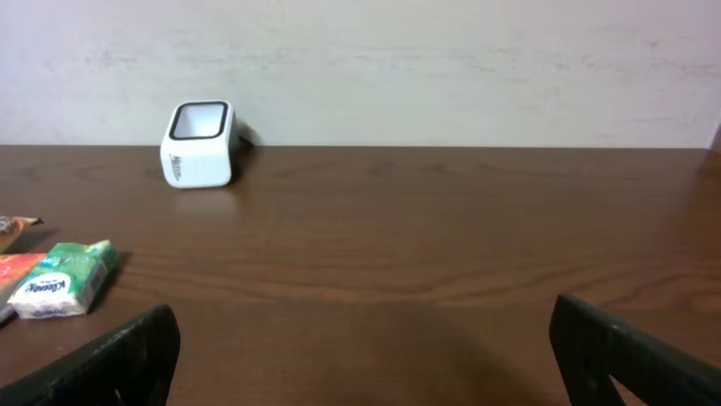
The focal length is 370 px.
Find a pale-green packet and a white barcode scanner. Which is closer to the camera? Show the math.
Pale-green packet: at (63, 282), depth ≈ 29.8 cm
White barcode scanner: at (201, 141), depth ≈ 47.0 cm
Compare the depths: 29.8 < 47.0
Closer: pale-green packet
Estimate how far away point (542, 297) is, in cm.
32.3
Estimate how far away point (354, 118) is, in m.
0.591
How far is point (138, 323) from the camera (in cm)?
8.1
